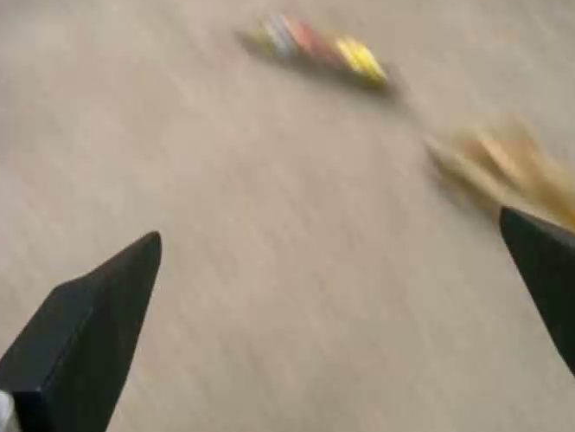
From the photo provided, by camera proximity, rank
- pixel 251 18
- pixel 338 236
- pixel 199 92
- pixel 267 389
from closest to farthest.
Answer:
pixel 267 389
pixel 338 236
pixel 199 92
pixel 251 18

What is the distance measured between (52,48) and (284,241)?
320 millimetres

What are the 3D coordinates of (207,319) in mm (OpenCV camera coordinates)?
(-53, 51, 291)

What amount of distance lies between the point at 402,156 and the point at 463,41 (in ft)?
0.868

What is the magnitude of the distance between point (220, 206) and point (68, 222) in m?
0.113

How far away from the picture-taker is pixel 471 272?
34.3 centimetres

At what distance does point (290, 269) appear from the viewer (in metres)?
0.323

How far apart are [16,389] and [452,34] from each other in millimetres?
648

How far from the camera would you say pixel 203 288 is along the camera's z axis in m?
0.306

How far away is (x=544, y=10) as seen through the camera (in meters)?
0.711

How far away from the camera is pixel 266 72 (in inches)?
19.13

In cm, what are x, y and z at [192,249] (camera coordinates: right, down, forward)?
(-7.1, 1.9, 32.4)

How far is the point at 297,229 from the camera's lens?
1.141 ft

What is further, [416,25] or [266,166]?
[416,25]

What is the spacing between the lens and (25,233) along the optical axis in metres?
0.315

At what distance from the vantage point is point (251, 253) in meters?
0.328

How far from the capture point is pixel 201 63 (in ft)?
1.574

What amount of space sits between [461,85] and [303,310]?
0.348 metres

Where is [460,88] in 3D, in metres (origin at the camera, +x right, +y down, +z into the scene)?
(0.214, -0.118, 0.519)

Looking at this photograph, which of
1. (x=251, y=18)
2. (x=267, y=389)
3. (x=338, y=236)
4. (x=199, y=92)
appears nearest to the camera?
(x=267, y=389)

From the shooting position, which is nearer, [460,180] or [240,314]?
[240,314]

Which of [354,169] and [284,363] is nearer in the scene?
[284,363]

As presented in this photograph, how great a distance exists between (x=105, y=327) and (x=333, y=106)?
1.293 ft
